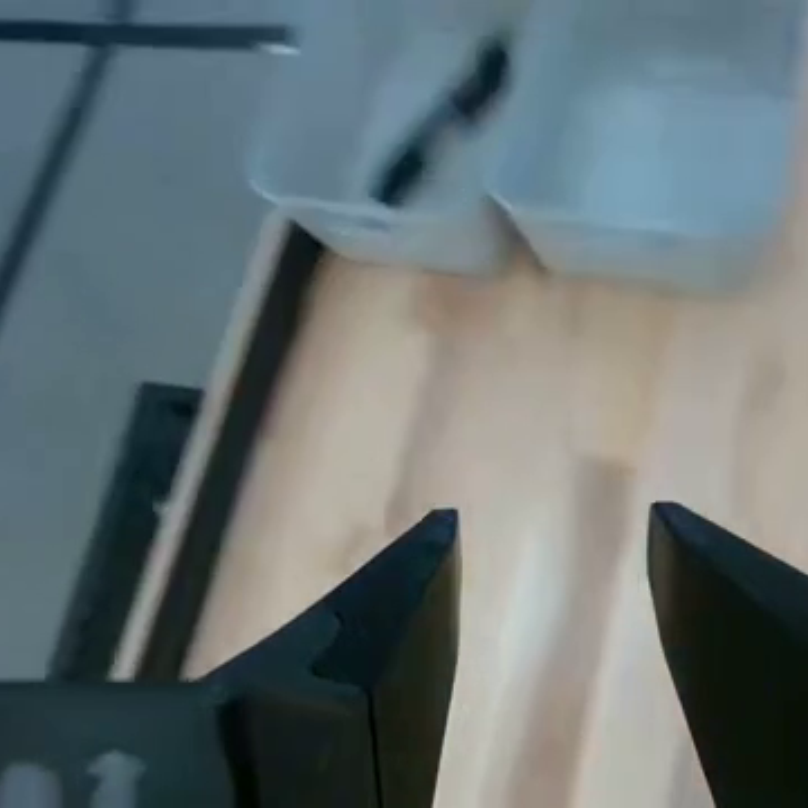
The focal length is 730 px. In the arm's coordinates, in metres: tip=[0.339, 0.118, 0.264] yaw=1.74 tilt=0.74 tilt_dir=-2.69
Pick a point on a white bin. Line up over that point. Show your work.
White bin: at (652, 113)
Where the gripper would land: (647, 638)
Error right in the image ≈ 0.028 m
Error up in the image ≈ 0.300 m
Image right, in the arm's axes = (cos(yaw), sin(yaw)) = (cos(1.74), sin(1.74)) = (-0.168, 0.986)
Image up, in the arm's axes = (-sin(yaw), cos(yaw)) = (-0.986, -0.168)
Move = error right × image right + error up × image up = 0.028 × (-0.168, 0.986) + 0.300 × (-0.986, -0.168) = (-0.301, -0.023) m
Target = tip + move = (0.339, 0.118) + (-0.301, -0.023) = (0.038, 0.095) m
Length of the move = √((-0.301)² + (-0.023)²) = 0.302 m
Lined up before the move (within 0.02 m)? 0.302 ≥ 0.02, so no
